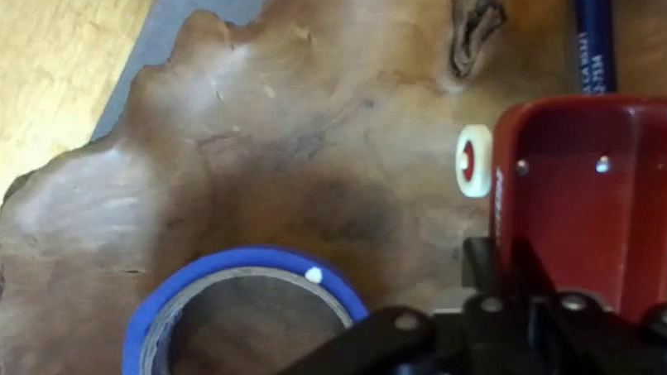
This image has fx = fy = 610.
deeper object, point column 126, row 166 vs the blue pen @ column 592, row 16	Point column 126, row 166
